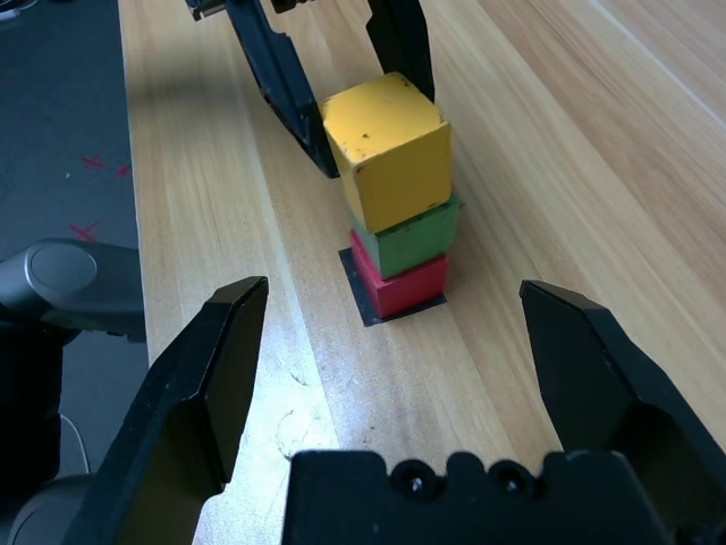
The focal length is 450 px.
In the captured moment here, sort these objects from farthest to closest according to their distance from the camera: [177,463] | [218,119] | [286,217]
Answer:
[218,119] → [286,217] → [177,463]

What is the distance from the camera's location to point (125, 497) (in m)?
0.062

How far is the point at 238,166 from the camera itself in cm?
32.1

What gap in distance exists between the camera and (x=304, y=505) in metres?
0.056

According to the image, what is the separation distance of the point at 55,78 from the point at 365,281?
1938 millimetres

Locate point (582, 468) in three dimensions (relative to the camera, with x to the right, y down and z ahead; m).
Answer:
(0.031, 0.027, 0.061)

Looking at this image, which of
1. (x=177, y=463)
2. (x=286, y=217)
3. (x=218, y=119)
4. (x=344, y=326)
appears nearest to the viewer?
(x=177, y=463)

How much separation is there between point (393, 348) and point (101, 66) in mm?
1905

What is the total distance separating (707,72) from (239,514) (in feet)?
1.390

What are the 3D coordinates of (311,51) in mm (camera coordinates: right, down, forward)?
(-40, -186, 380)

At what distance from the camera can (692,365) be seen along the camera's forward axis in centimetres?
22.6

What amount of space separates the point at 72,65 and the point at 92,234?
86.3cm

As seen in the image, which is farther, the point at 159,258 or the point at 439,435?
the point at 159,258

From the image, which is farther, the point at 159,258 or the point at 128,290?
the point at 128,290

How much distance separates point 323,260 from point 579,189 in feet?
0.559

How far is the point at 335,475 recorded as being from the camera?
0.060 m

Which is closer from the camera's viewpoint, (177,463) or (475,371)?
(177,463)

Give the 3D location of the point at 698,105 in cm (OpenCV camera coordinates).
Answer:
(23.9, -11.6, 31.3)

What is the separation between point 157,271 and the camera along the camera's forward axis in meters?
0.282

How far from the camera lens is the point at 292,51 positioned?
0.536 ft

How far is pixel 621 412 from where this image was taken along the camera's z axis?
0.082 meters

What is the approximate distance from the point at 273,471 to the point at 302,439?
0.020m

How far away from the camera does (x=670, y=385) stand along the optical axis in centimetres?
8.1
